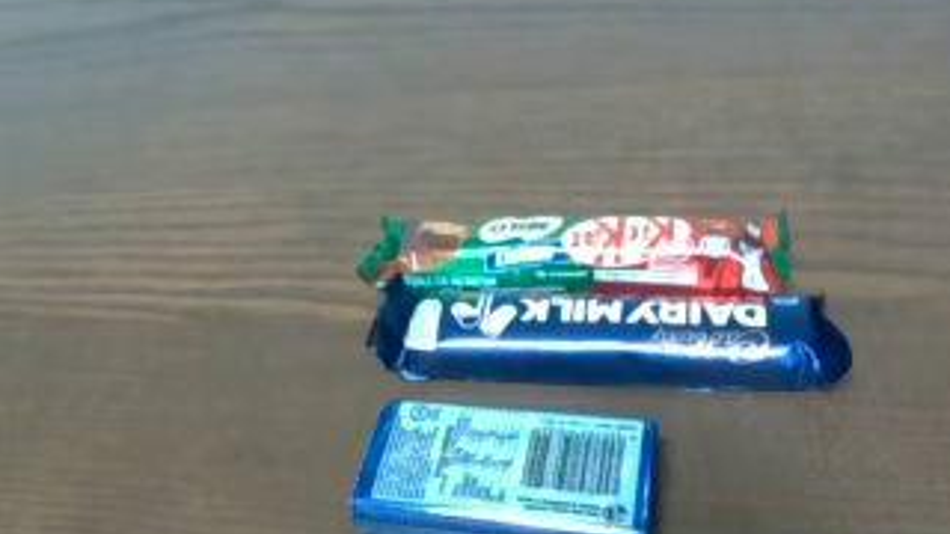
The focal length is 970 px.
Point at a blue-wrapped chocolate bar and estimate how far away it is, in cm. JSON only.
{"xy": [526, 336], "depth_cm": 29.4}
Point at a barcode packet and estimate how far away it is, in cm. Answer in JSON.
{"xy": [521, 485], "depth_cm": 24.9}
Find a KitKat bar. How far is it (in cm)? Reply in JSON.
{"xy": [607, 256], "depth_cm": 31.0}
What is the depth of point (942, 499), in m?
0.25
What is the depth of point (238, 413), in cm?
31.2
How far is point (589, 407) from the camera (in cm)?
29.2
